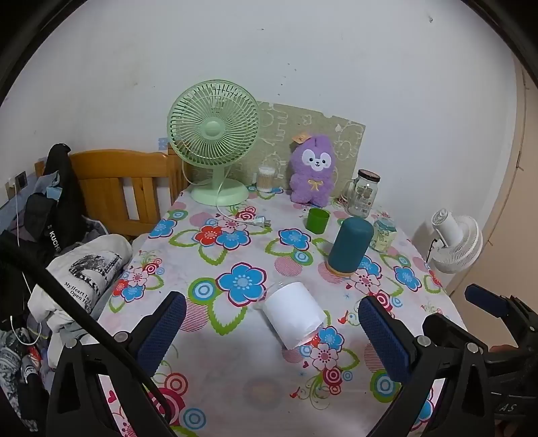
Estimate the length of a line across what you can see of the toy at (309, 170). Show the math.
Real size: about 13.8 cm
Edge pixels: (290, 171), (335, 170)
Size in the image = sqrt((335 - 290)^2 + (171 - 170)^2) = 45 px
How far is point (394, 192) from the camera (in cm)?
71.4
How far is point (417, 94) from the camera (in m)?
0.478
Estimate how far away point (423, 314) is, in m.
0.307
